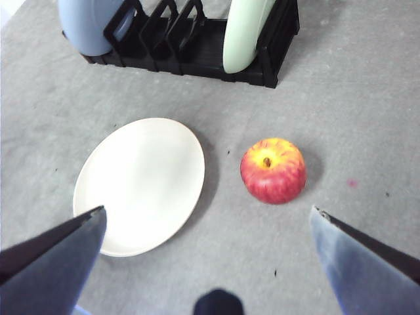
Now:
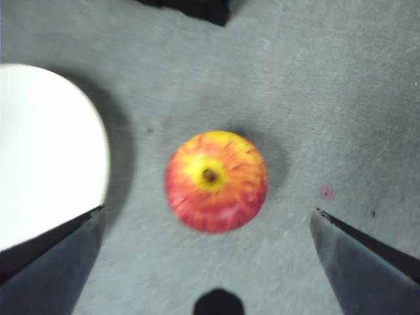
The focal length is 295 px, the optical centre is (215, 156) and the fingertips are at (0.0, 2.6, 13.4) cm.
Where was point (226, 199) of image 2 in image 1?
[278, 171]
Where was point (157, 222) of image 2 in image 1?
[235, 207]
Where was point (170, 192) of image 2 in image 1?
[244, 171]
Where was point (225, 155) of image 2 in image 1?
[276, 148]
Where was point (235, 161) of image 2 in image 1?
[283, 150]
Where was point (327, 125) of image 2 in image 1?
[348, 140]
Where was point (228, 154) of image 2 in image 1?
[278, 147]
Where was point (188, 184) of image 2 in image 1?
[254, 166]
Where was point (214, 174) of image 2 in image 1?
[270, 160]
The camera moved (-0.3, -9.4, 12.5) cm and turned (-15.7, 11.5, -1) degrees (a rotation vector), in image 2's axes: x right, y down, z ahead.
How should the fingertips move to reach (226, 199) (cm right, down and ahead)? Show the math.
Match in image 1: (278, 171)
Lens distortion: small
Without the rotation = (278, 171) rotated by (15.7, -11.5, 1) degrees = (219, 90)
Shift in y = 90 - 199 = -109 px
Pixels from centre = 90 - 156 = -66 px
Depth = (focal length * move down - pixels from centre * move ahead) / shift = (295 * (-9.4) - (-66) * 12.5) / (-109) = (-2773 - (-825)) / (-109) = -1948 / (-109) = 17.9 cm
Right of the camera = (x - centre x) * depth / focal length = (226 - 215) * 17.9 / 295 = 0.7 cm
Down from the camera = (y - centre y) * depth / focal length = (199 - 156) * 17.9 / 295 = 2.6 cm
From the fingertips = (right, down, depth) - fingertips = (0.7, 2.6, 17.9) - (0.0, 2.6, 13.4) = (0.7, 0.0, 4.5) cm
Between the fingers? no
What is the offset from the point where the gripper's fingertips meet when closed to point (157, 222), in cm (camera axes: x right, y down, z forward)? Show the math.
Match in image 1: (235, 207)
Lens distortion: small
Without the rotation = (235, 207) rotated by (15.7, -11.5, 1) degrees = (175, 125)
Shift in y = 125 - 222 = -97 px
Pixels from centre = 125 - 156 = -31 px
Depth = (focal length * move down - pixels from centre * move ahead) / shift = (295 * (-9.4) - (-31) * 12.5) / (-97) = (-2773 - (-387.5)) / (-97) = -2385.5 / (-97) = 24.6 cm
Right of the camera = (x - centre x) * depth / focal length = (157 - 215) * 24.6 / 295 = -4.8 cm
Down from the camera = (y - centre y) * depth / focal length = (222 - 156) * 24.6 / 295 = 5.5 cm
From the fingertips = (right, down, depth) - fingertips = (-4.8, 5.5, 24.6) - (0.0, 2.6, 13.4) = (-4.8, 2.9, 11.2) cm
Between the fingers? no
